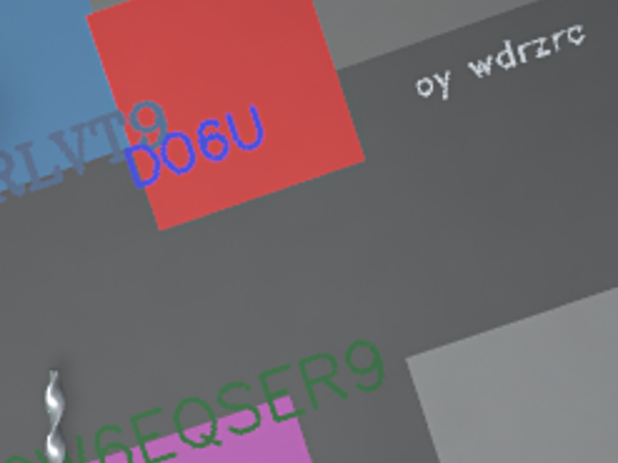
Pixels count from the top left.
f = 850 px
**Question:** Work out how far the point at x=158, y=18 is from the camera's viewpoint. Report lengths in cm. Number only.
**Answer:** 28

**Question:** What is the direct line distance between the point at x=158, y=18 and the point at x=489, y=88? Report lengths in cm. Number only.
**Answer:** 11

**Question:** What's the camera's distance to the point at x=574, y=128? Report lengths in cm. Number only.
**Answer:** 28

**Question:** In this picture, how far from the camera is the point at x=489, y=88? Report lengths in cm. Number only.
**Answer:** 28

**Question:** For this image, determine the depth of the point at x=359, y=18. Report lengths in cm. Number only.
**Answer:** 28

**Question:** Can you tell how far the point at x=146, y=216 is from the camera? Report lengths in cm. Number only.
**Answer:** 28

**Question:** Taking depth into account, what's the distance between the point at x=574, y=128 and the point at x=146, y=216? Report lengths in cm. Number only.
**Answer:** 14

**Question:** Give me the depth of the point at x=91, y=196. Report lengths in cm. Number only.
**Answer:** 28

